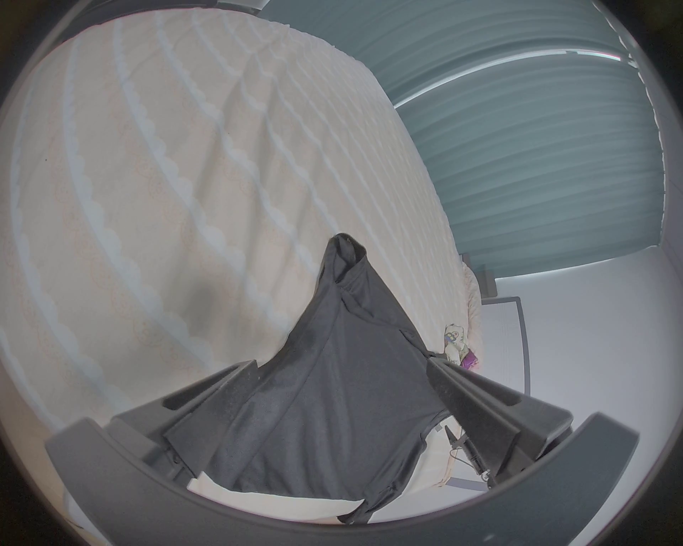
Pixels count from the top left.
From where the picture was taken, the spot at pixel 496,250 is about 54.7 inches away.
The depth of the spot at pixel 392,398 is 12.2 inches.
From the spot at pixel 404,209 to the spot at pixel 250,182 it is 17.4 inches.
